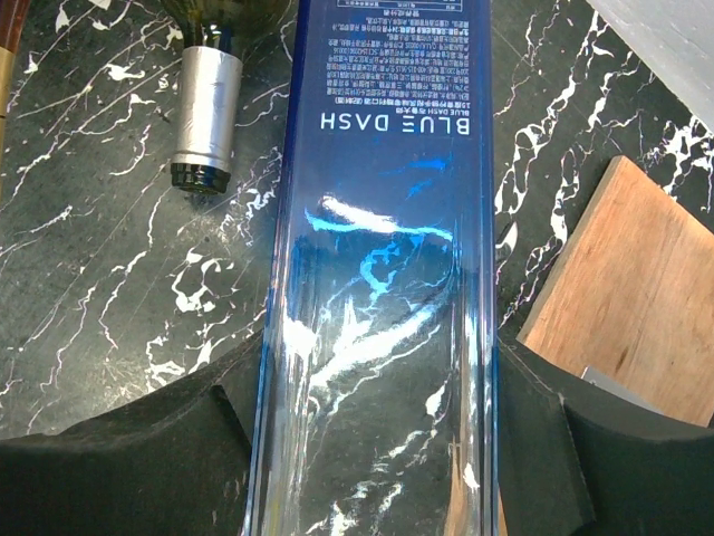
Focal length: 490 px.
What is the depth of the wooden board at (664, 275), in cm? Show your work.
Real size ≈ 16.5 cm
Edges: (613, 378), (693, 219)
Size in pixels = √((693 - 613)² + (378 - 219)²) = 178 px
Distance from the camera = focal length · real size / size in pixels = 490 · 16.5 / 178 = 45.4 cm
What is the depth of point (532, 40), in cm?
39.7
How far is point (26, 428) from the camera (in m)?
0.30
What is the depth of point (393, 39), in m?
0.14
